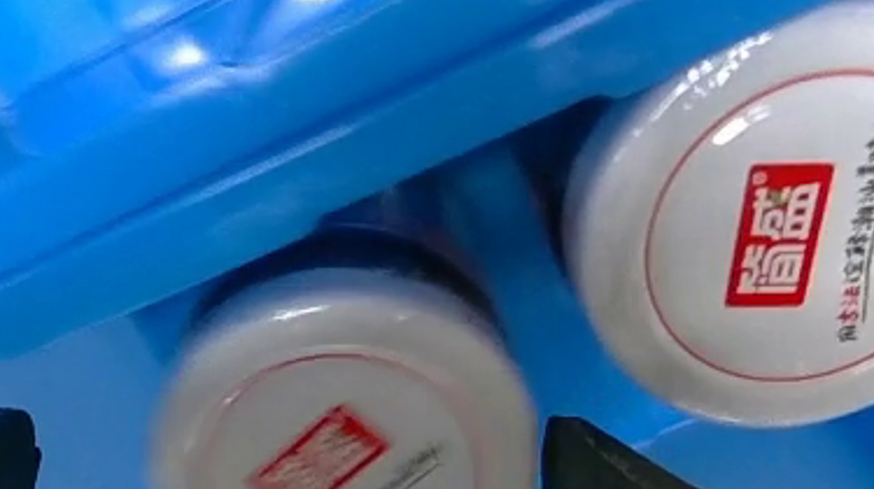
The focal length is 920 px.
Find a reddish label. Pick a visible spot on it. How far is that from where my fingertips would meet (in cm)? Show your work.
Where the fingertips would meet: pixel (282, 435), depth ~ 14.9 cm
Reddish label: pixel (786, 196), depth ~ 12.3 cm
Ahead = object depth - fingertip depth = 12.3 - 14.9 = -2.6 cm
Right of the fingertips ~ 6.9 cm
Down from the fingertips ~ -3.5 cm
Straight-line distance = sqrt(ahead**2 + right**2 + down**2) = sqrt((-2.6)**2 + 6.9**2 + (-3.5)**2) = 8.2 cm
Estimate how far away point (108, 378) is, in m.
0.199
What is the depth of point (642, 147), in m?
0.121
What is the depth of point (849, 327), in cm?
13.0
